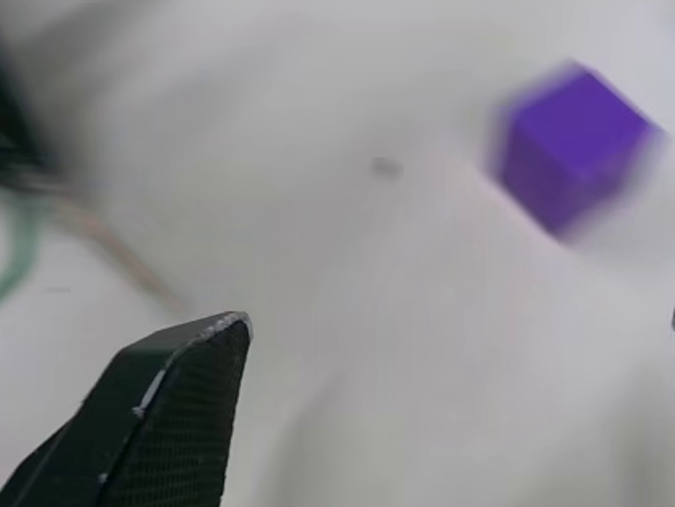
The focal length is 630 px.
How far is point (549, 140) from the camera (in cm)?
15.6
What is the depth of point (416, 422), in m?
0.149
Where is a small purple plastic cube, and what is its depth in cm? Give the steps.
Position in the image: (576, 140)
Opposite edges: (517, 199), (620, 96)
Apparent size = sqrt((620 - 517)^2 + (199 - 96)^2) = 146 px
True size: about 3.7 cm
Distance from the camera = focal length * true size / apparent size = 630 * 3.7 / 146 = 16.0 cm
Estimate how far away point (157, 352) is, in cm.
7.4
